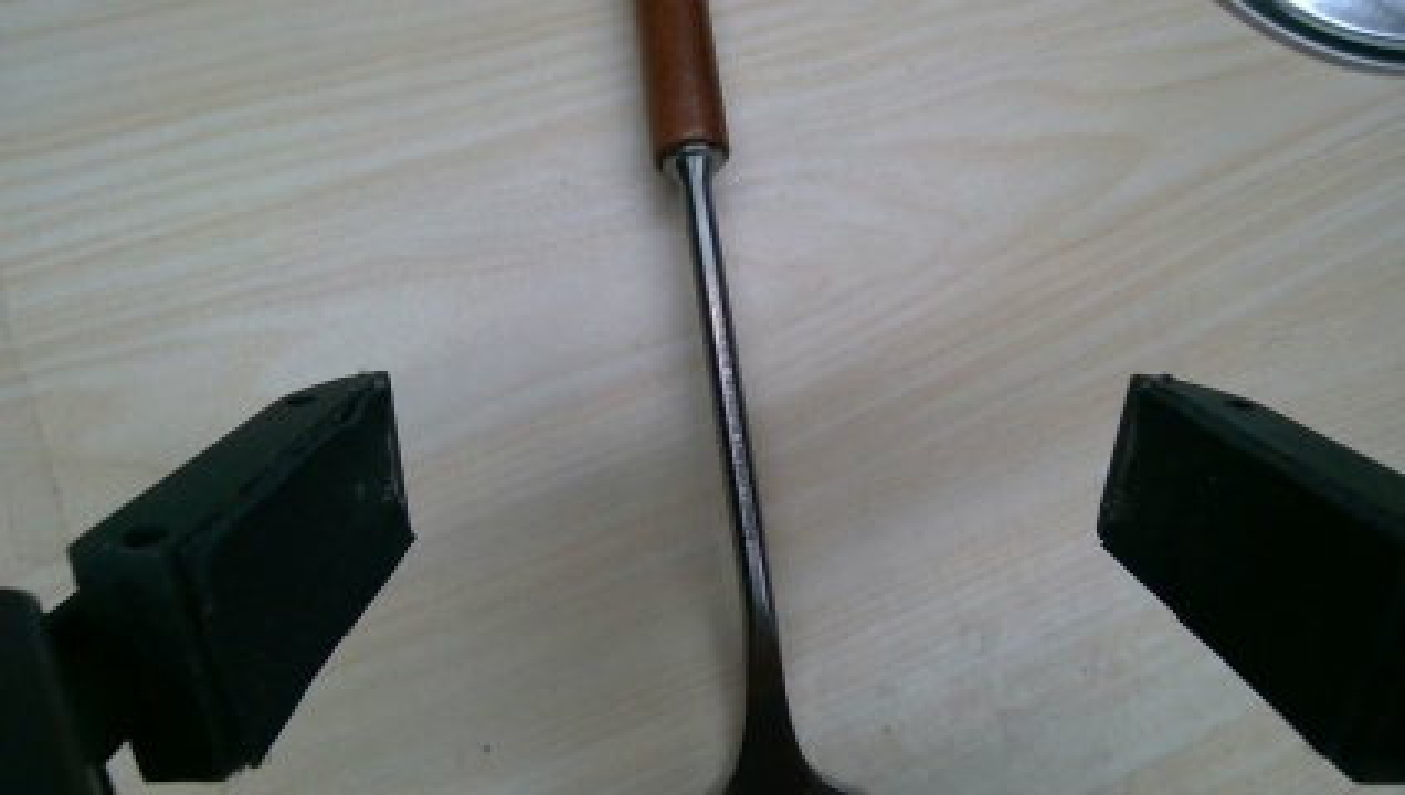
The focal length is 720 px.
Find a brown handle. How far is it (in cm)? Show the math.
Position in the image: (690, 117)
Endpoints: (647, 83), (716, 75)
Apparent span = √((716 − 647)² + (83 − 75)²) = 69 px
True span ≈ 1.5 cm
Depth = focal length × true span / apparent span = 720 × 1.5 / 69 = 15.7 cm
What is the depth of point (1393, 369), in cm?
18.2
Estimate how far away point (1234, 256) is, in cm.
18.5
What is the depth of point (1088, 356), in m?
0.175
